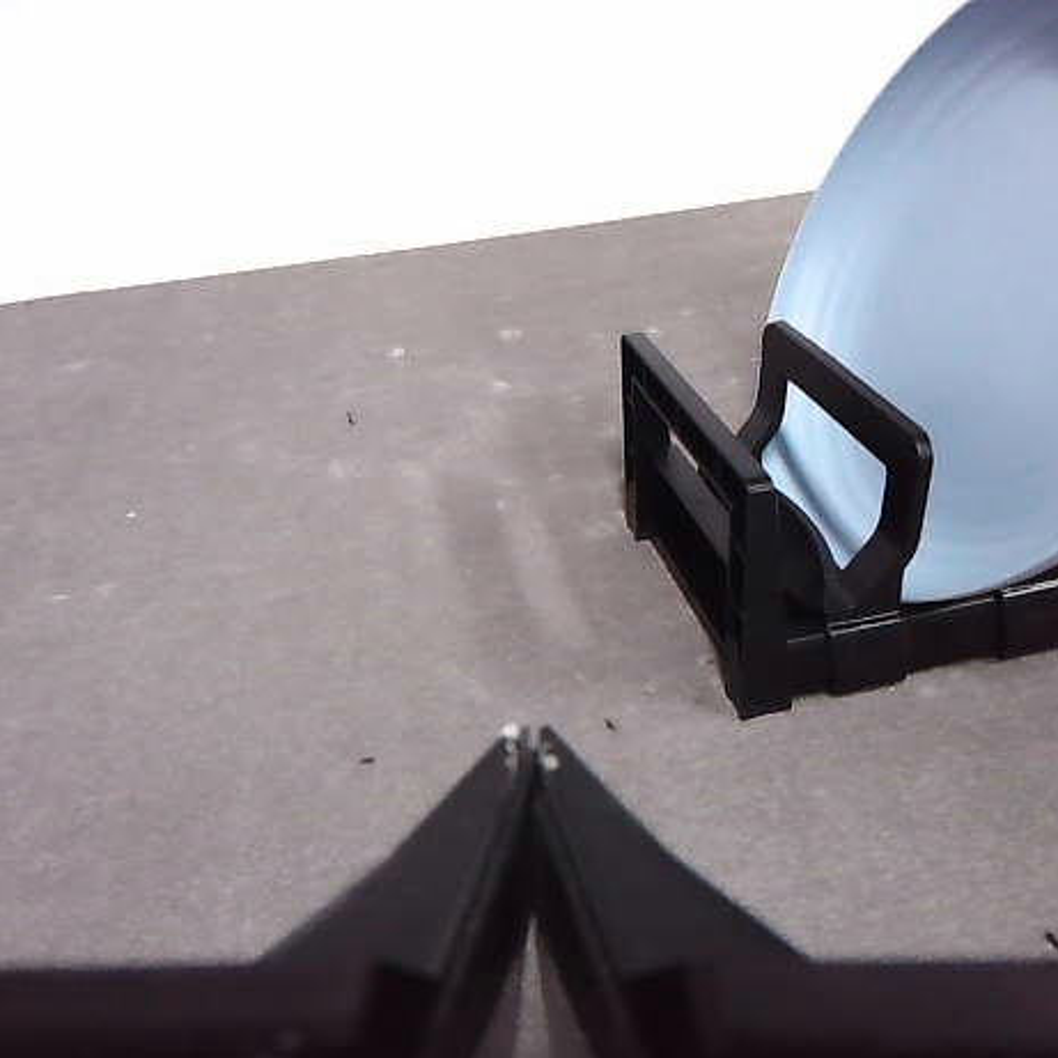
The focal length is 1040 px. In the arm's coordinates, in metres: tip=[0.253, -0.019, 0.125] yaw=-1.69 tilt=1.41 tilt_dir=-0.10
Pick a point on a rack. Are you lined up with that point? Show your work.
Rack: pixel (758, 574)
Spot straight below the gripper: below the picture
Gap right in the picture ≈ 0.058 m
Gap up in the picture ≈ 0.142 m
Picture right, in the arm's axes = (cos(yaw), sin(yaw)) = (cos(-1.69), sin(-1.69)) = (-0.119, -0.993)
Picture up, in the arm's axes = (-sin(yaw), cos(yaw)) = (0.993, -0.119)
Move = gap right × picture right + gap up × picture up = 0.058 × (-0.119, -0.993) + 0.142 × (0.993, -0.119) = (0.134, -0.074) m
New position = tip + move = (0.253, -0.019) + (0.134, -0.074) = (0.387, -0.093) m
Distance to move = √(0.134² + (-0.074)²) = 0.153 m
Lined up (within 0.02 m)? 0.153 ≥ 0.02, so no
